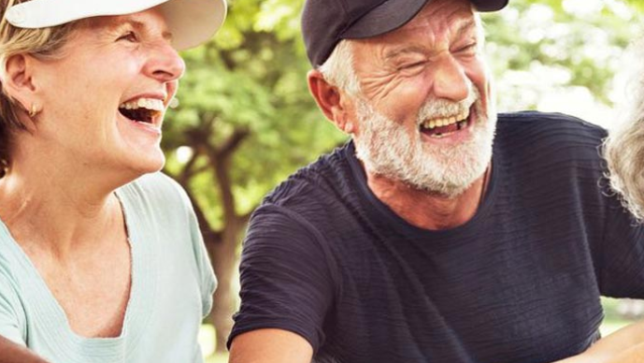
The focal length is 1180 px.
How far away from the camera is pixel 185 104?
18.9 metres

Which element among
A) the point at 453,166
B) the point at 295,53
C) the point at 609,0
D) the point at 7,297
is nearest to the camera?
the point at 7,297

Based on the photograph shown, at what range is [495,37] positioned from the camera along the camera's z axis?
20.9 metres

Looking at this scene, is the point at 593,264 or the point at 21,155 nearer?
the point at 21,155

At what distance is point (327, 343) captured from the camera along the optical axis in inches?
134

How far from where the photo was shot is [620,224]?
3.59 metres

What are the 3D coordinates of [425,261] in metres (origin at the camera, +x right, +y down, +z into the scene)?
(0.30, 0.23, 3.43)

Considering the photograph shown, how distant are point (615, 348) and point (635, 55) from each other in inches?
33.8

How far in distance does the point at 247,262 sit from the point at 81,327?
0.56 m

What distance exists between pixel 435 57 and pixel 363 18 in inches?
9.9

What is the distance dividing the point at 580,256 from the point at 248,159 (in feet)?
56.8

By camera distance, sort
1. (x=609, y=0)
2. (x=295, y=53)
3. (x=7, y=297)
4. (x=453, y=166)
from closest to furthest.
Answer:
(x=7, y=297)
(x=453, y=166)
(x=609, y=0)
(x=295, y=53)

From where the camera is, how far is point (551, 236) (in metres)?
3.50

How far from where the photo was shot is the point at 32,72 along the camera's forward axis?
2932 mm

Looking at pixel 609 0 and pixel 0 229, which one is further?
pixel 609 0

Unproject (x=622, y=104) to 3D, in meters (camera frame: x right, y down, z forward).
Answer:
(0.89, -0.23, 3.47)

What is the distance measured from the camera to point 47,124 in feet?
9.61

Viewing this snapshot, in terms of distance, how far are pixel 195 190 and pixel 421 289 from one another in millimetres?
19779

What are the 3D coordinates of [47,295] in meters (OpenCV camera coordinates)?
(-0.64, 0.26, 2.80)

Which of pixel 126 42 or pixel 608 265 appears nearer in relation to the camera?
pixel 126 42

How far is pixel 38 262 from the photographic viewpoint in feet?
9.46

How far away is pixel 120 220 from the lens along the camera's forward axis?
3.15m

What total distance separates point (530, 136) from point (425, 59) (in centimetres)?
44
